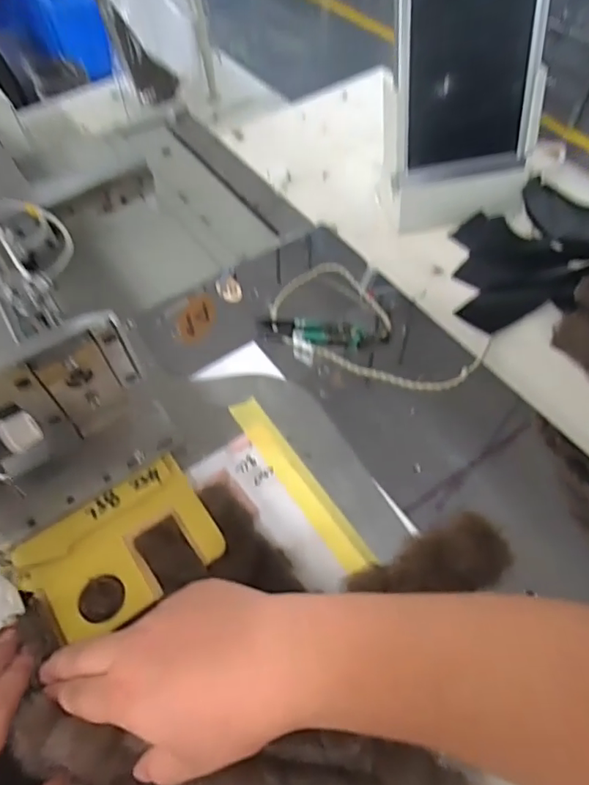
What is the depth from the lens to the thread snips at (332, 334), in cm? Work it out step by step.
Edge pixels: (259, 329), (389, 339)
True span across the line of sight ≈ 12.4 cm
Span in the image = √((389 − 259)² + (339 − 329)²) = 130 px
Focal length ≈ 530 px
Distance = focal length × true span ÷ span in the image = 530 × 12.4 ÷ 130 = 50.6 cm
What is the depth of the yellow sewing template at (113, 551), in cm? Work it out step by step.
Edge pixels: (19, 588), (192, 484)
True span across the line of sight ≈ 14.8 cm
Span in the image = √((192 − 19)² + (588 − 484)²) = 202 px
Distance = focal length × true span ÷ span in the image = 530 × 14.8 ÷ 202 = 38.8 cm
